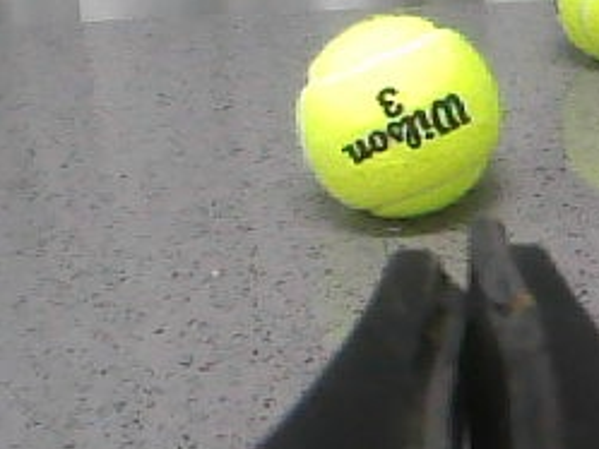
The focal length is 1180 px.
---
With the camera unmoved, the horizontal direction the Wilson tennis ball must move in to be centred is left.
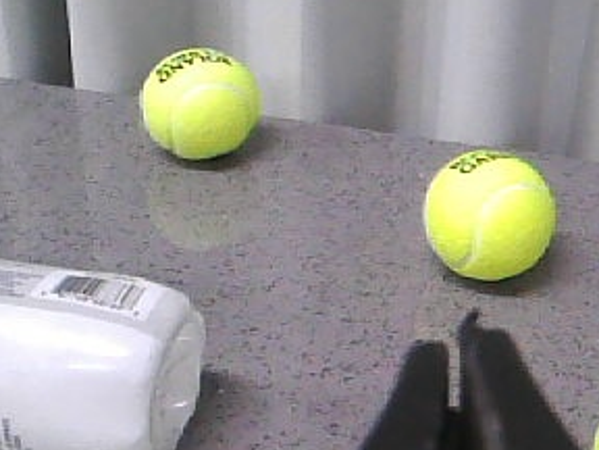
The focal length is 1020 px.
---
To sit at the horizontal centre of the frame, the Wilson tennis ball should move right.
